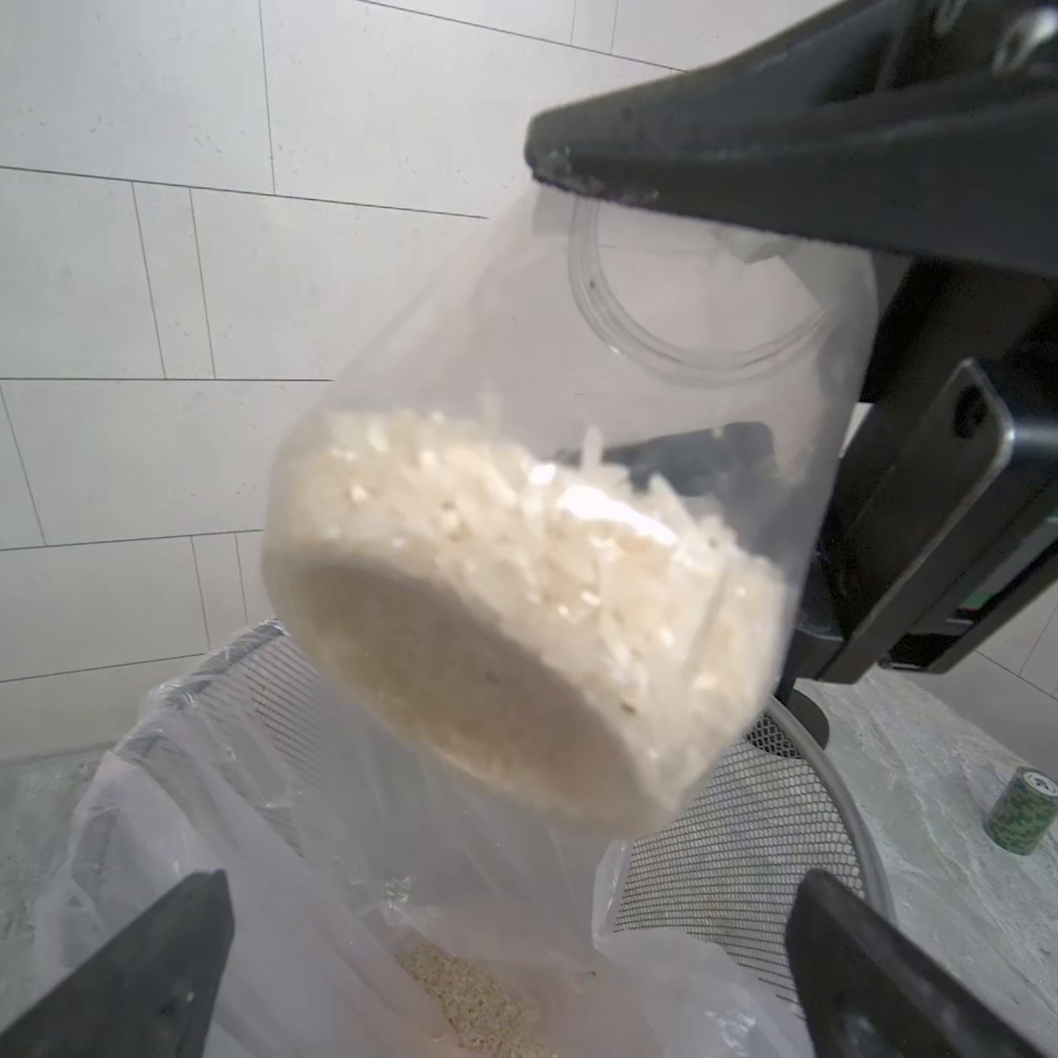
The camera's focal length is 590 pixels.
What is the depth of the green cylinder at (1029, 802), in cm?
51.4
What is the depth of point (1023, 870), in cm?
53.2
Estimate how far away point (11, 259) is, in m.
0.43
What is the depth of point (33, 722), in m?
0.58
